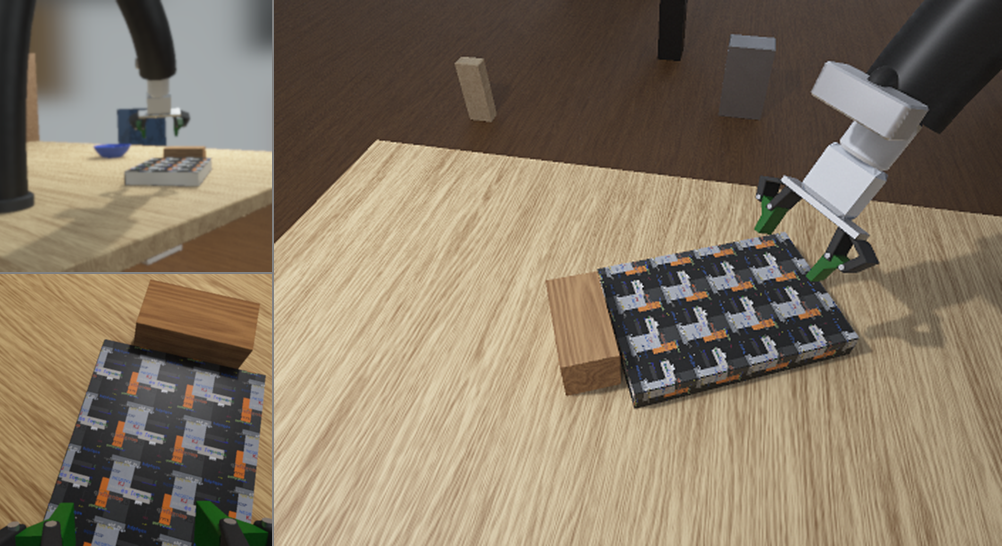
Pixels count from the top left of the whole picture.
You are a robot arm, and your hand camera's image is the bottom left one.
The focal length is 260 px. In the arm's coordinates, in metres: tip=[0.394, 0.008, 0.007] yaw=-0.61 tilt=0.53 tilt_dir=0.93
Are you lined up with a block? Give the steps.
Block: at (197, 324)
Spot straight below the gripper: (126, 525)
Offset right in the image ≈ 0.065 m
Offset up in the image ≈ 0.167 m
Image right, in the arm's axes = (cos(yaw), sin(yaw)) = (cos(-0.61), sin(-0.61)) = (0.820, -0.573)
Image up, in the arm's axes = (-sin(yaw), cos(yaw)) = (0.573, 0.820)
Move = offset right × image right + offset up × image up = 0.065 × (0.820, -0.573) + 0.167 × (0.573, 0.820) = (0.149, 0.100) m
Target = tip + move = (0.394, 0.008) + (0.149, 0.100) = (0.543, 0.108) m
Distance to move = √(0.149² + 0.100²) = 0.179 m
Lined up (within 0.02 m)? 0.179 ≥ 0.02, so no
